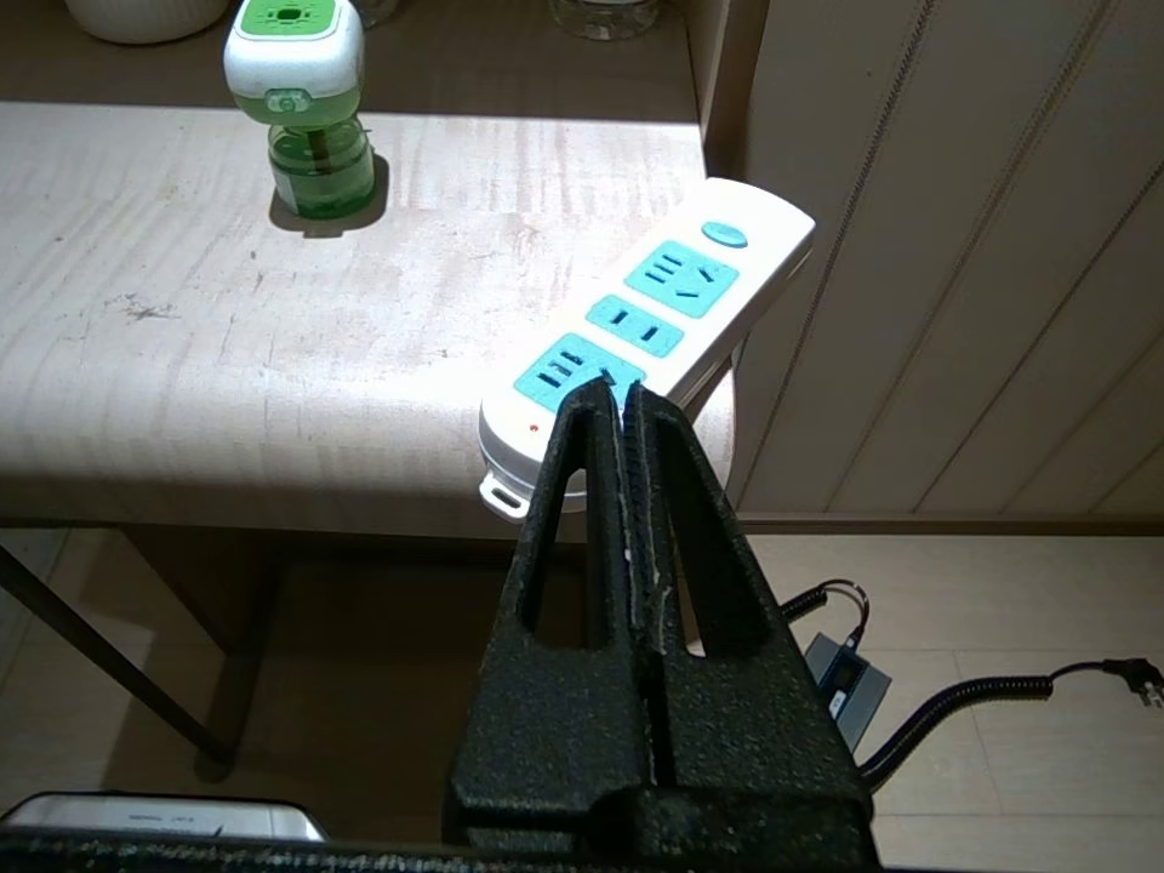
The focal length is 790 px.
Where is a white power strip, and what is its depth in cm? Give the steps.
Pixel: (646, 329)
Edges: (584, 288), (684, 403)
Size in the image = √((684 - 584)² + (403 - 288)²) = 152 px
Real size ≈ 5.6 cm
Distance = focal length × real size / size in the image = 790 × 5.6 / 152 = 29.1 cm
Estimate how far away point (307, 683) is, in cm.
96.1
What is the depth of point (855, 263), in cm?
73.9
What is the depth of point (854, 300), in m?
0.776
